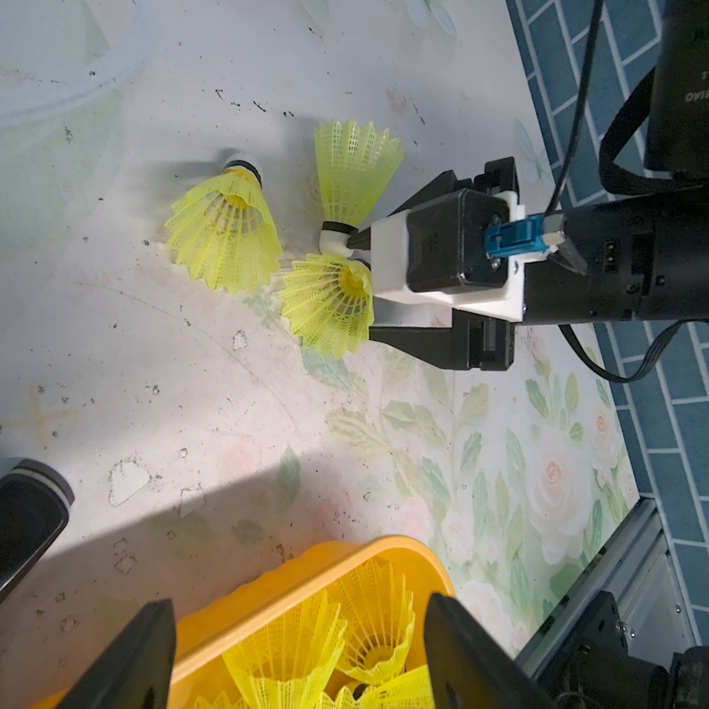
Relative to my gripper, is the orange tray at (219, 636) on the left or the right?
Left

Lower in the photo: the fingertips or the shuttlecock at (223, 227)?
The fingertips

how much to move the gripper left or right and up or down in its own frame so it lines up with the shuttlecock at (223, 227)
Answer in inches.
1.8 in left, then 2.2 in up

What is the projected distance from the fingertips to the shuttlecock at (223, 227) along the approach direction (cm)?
18.1 cm

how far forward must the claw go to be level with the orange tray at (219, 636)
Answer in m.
0.031 m

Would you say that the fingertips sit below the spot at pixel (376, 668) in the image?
No

